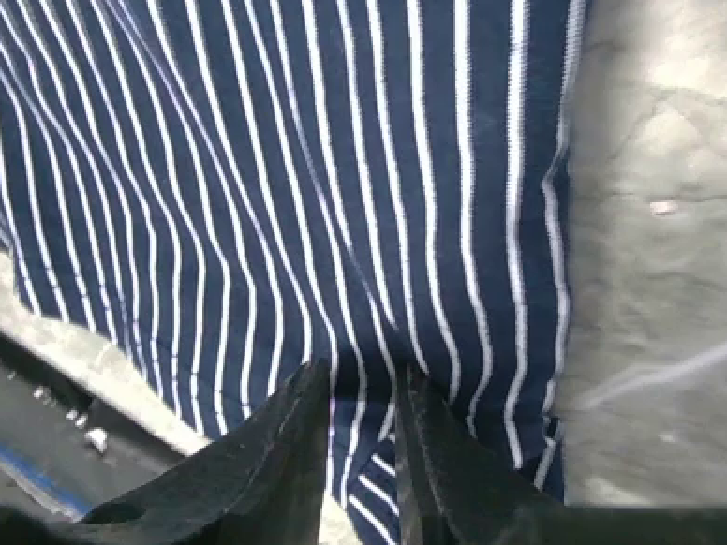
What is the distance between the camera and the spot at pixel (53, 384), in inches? 10.1
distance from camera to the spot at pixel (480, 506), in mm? 77
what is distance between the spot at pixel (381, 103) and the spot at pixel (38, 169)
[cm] 10.5
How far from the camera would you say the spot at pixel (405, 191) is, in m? 0.122
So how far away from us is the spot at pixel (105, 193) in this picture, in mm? 173
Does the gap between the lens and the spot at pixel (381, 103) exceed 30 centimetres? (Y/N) N.
